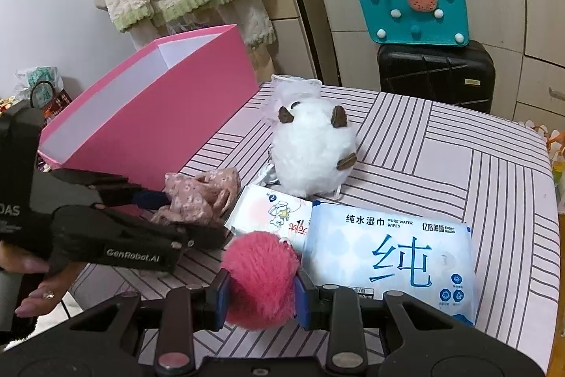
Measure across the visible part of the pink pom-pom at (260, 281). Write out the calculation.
True size ≈ 4.8 cm
Endpoints: (260, 231), (260, 329)
Apparent size = 329 - 231 = 98 px
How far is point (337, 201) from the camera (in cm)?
24.6
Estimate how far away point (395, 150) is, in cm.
26.4
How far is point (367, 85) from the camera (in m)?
1.01
